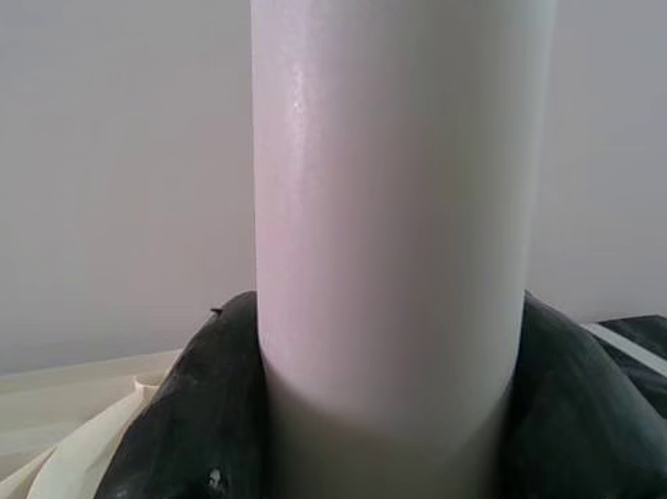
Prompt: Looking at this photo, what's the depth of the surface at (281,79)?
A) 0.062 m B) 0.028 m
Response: A

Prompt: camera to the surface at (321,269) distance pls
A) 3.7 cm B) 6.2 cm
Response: B

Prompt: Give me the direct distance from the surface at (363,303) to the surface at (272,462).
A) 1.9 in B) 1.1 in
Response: B

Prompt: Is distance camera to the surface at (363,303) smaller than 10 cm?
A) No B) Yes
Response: B

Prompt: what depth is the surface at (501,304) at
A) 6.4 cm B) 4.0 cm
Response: A

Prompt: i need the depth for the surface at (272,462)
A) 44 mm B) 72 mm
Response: B

